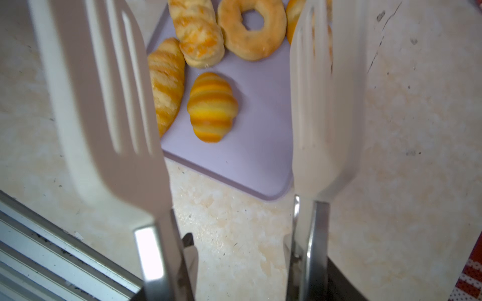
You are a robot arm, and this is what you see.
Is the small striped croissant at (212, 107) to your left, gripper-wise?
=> yes
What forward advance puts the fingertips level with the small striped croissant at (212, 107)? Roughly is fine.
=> 6 inches
